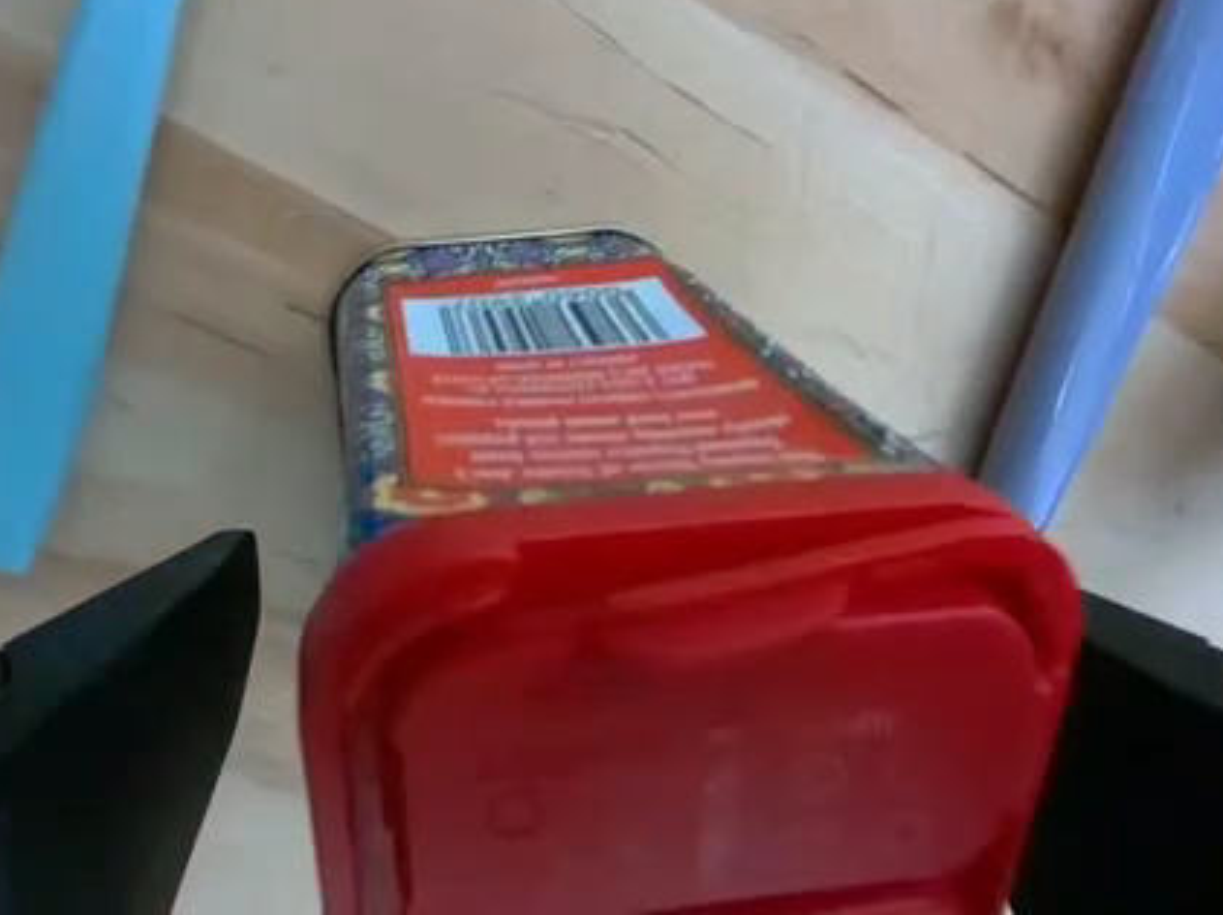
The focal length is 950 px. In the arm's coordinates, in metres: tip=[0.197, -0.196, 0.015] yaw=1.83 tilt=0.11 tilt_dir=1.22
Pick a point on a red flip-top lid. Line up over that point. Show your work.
Red flip-top lid: pixel (687, 701)
Where the gripper would land: (536, 451)
Gap right in the image ≈ -0.002 m
Gap up in the image ≈ 0.023 m (measured parallel to the ground, though from here the point appears below the landing spot)
Image right, in the arm's axes = (cos(yaw), sin(yaw)) = (cos(1.83), sin(1.83)) = (-0.256, 0.967)
Image up, in the arm's axes = (-sin(yaw), cos(yaw)) = (-0.967, -0.256)
Move = gap right × image right + gap up × image up = -0.002 × (-0.256, 0.967) + 0.023 × (-0.967, -0.256) = (-0.022, -0.008) m
Goal = tip + move = (0.197, -0.196) + (-0.022, -0.008) = (0.175, -0.204) m
Distance to move = √((-0.022)² + (-0.008)²) = 0.023 m
Lined up to begin with (within 0.02 m)? 0.023 ≥ 0.02, so no
